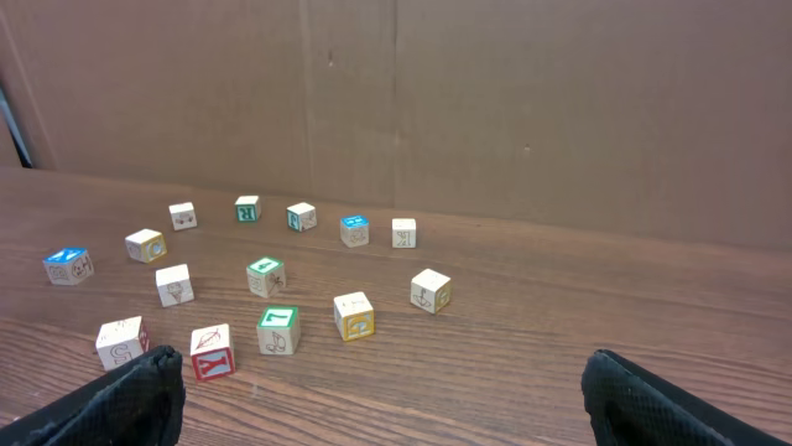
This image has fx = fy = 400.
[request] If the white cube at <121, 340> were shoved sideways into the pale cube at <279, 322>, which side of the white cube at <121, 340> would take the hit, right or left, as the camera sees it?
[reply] Right.
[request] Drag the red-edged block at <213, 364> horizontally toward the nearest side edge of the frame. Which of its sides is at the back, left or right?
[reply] Right.
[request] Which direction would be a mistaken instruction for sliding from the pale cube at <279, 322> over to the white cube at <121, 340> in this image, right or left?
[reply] Right.
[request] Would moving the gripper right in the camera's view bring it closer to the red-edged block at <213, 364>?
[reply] No.
